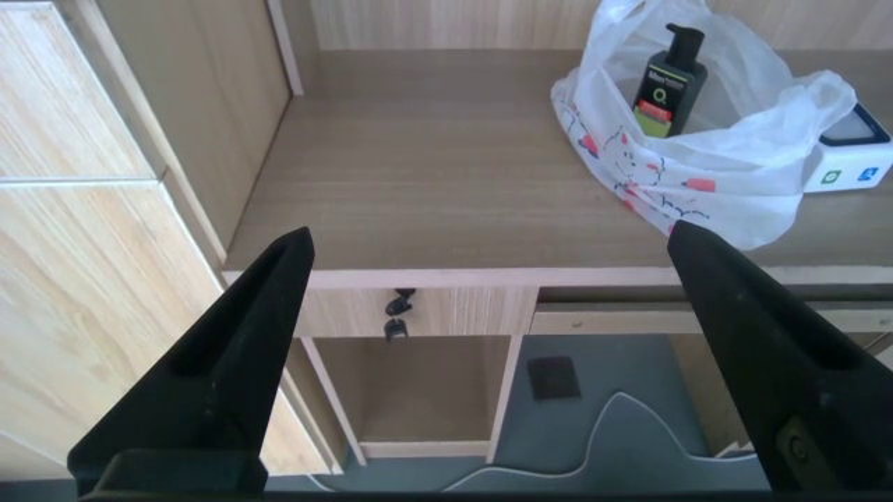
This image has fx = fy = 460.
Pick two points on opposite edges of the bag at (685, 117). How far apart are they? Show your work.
Actual size: about 26.3 cm
Endpoints: (582, 60), (806, 184)
Size in the image = sqrt((806 - 582)^2 + (184 - 60)^2) = 256 px
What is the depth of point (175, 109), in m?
0.36
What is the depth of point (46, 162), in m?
0.34
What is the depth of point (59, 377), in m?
0.59
